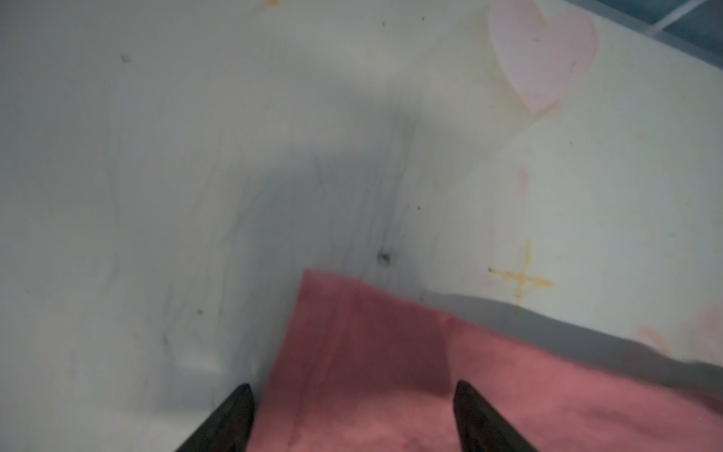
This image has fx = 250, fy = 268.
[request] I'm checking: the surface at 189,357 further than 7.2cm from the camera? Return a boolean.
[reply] true
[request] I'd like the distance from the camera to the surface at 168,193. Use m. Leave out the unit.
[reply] 0.10
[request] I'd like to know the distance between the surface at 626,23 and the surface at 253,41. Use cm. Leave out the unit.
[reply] 18
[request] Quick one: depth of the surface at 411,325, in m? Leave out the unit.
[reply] 0.10
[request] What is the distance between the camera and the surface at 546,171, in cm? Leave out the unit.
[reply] 12
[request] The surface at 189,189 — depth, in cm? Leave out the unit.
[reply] 10
